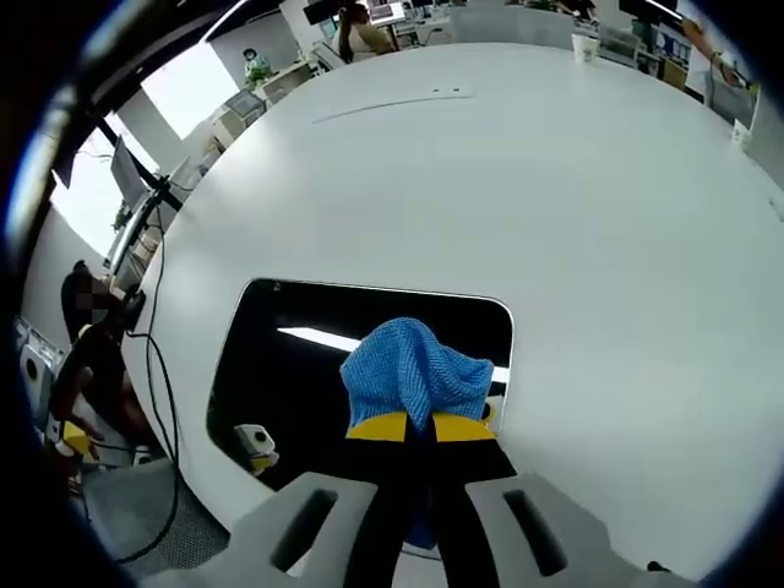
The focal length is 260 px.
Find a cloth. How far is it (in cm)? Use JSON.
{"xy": [398, 370], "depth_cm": 11.1}
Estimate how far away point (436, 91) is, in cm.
31.6
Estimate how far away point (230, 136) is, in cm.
284.3
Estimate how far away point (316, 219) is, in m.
0.23
